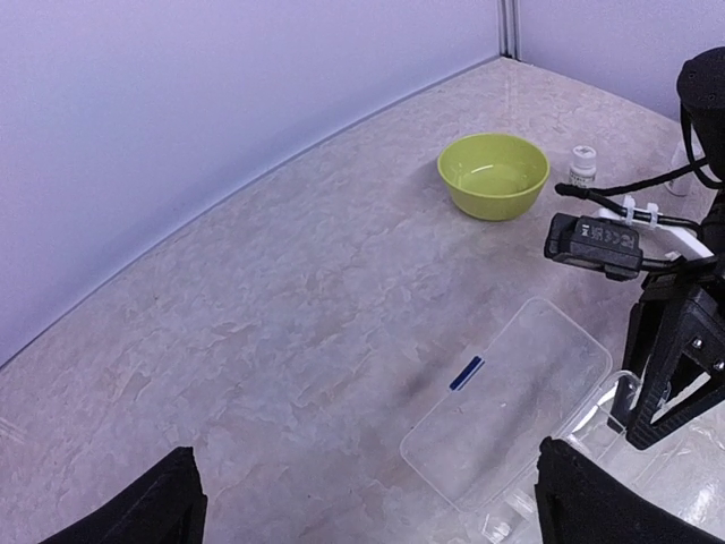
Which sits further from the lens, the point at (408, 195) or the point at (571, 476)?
the point at (408, 195)
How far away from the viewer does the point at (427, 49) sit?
approximately 61.6 cm
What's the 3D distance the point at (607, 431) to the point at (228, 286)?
approximately 37.6 cm
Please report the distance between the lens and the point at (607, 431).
approximately 23.4 cm
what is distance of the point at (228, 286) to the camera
approximately 40.8 cm
